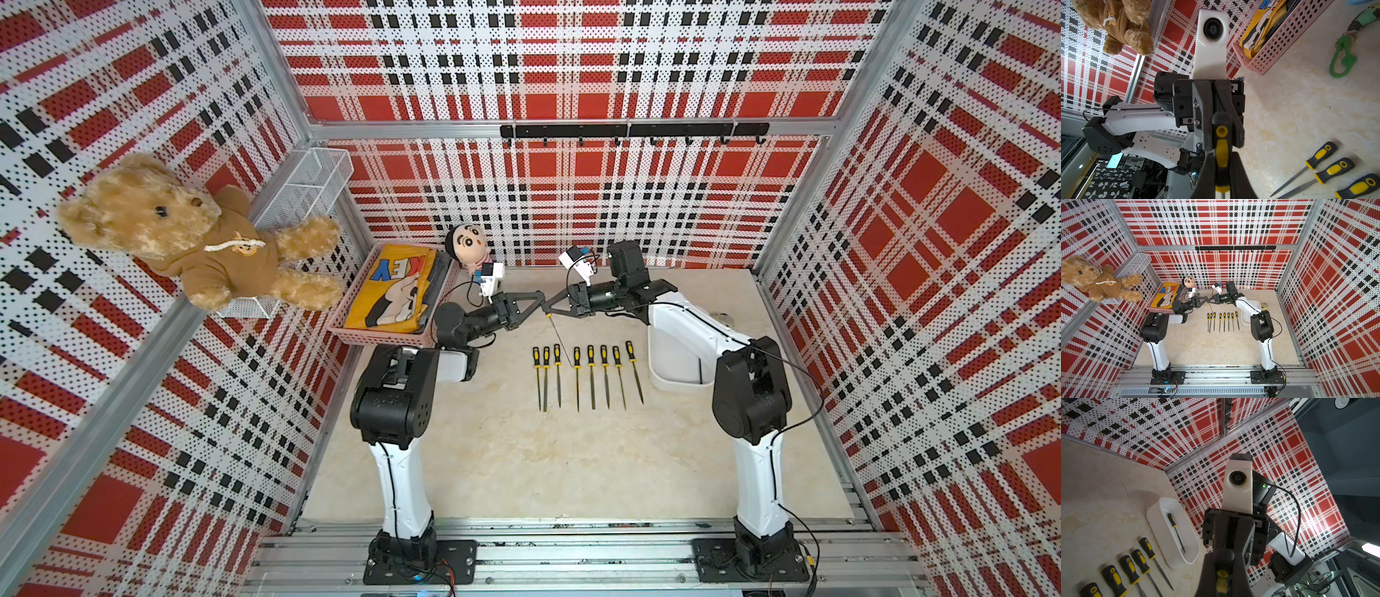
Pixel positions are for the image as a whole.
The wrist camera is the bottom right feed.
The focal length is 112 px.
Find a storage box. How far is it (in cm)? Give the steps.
Location: (1154, 518)
Edge pixels: (1159, 498), (1188, 564)
Apparent size = √((1188 − 1159)² + (564 − 498)²) = 72 px
Physical size ≈ 22.6 cm
Distance = focal length × physical size ÷ apparent size = 112 × 22.6 ÷ 72 = 35.2 cm
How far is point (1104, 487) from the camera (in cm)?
29.7
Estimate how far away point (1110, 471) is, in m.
0.34
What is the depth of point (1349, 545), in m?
0.78
